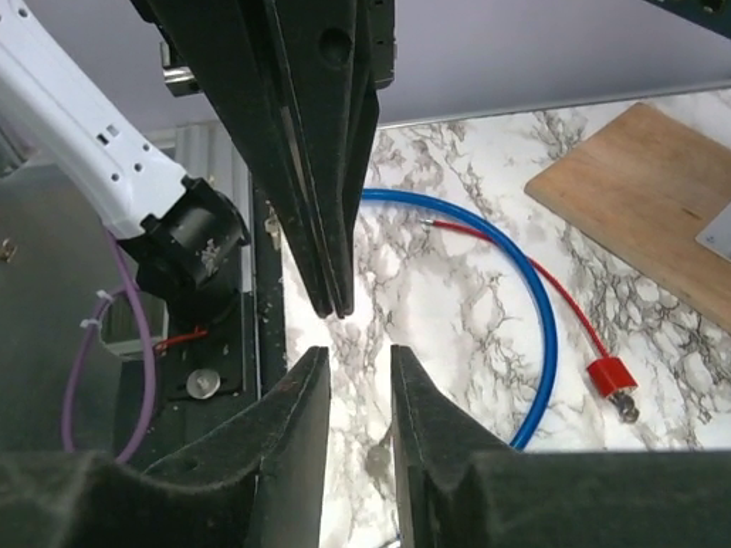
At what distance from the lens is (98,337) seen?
0.543 metres

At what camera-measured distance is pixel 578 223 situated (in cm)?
59.3

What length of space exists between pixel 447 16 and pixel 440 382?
0.432 metres

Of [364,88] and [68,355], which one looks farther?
[68,355]

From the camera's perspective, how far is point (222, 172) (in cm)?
68.0

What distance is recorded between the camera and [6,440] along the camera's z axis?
1.596 feet

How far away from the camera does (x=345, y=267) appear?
0.552ft

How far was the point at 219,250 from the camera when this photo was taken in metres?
0.466

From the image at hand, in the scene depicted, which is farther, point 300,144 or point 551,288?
point 551,288

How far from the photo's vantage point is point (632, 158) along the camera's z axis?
638mm

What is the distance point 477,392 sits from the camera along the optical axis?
1.607ft

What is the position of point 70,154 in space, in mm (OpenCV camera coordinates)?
(-207, -84, 397)

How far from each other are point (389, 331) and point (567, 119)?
1.257 ft

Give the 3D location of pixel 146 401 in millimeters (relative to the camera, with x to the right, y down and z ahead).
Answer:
(-158, 92, 405)

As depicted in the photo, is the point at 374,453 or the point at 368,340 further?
the point at 368,340

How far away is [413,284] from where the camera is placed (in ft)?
1.850

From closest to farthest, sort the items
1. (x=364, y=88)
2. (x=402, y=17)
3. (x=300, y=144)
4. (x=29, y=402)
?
(x=300, y=144), (x=364, y=88), (x=29, y=402), (x=402, y=17)

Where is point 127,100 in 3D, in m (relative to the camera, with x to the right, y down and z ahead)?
(-0.290, -0.212, 0.688)

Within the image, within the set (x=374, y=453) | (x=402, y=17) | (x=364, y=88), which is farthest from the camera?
(x=402, y=17)

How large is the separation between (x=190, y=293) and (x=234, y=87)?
1.211ft

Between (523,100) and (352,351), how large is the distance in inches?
18.01

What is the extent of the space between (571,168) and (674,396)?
0.921 ft

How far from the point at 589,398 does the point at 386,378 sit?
180 mm
